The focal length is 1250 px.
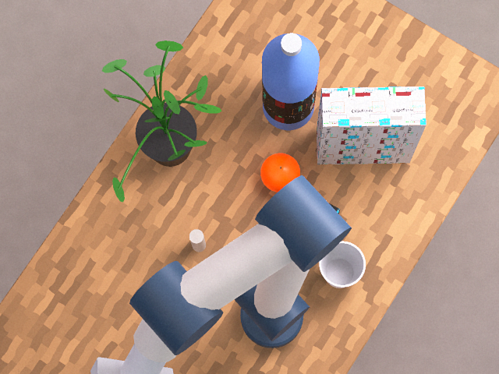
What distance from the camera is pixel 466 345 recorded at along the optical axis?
2924 mm

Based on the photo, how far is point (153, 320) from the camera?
149.1cm

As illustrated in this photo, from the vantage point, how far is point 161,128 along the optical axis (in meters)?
1.971

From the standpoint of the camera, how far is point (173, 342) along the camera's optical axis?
4.869ft

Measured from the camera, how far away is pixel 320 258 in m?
1.481

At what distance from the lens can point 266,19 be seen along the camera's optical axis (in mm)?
2169

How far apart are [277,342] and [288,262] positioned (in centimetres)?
55.2

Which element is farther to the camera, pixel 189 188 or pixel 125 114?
pixel 125 114

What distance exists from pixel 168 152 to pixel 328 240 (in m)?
0.642

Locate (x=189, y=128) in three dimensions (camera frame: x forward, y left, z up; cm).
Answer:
(203.2, 9.8, 9.4)

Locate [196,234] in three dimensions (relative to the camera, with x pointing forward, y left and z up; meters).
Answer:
(2.005, 0.085, -0.075)

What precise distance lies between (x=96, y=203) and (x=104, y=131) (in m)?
0.979

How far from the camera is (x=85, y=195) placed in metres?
2.102

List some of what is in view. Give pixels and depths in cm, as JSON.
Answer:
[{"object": "cup", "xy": [343, 265], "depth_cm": 206.3}, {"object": "bottle", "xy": [289, 80], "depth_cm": 188.4}]

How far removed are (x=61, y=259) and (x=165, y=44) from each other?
473 mm

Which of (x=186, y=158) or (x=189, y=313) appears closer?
(x=189, y=313)

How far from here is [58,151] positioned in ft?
10.001

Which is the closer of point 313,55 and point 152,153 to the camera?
point 313,55
